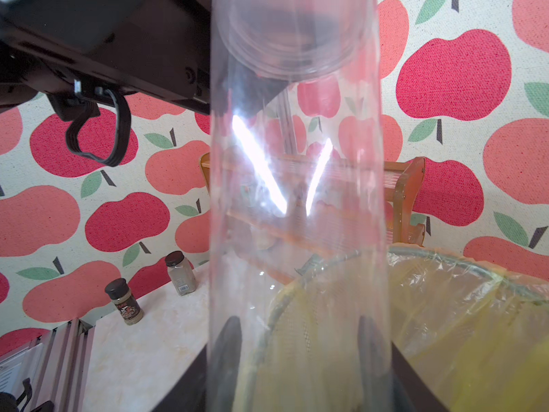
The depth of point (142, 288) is 74 centimetres.
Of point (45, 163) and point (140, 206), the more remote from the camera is point (140, 206).
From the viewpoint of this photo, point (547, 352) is 14 centimetres away.
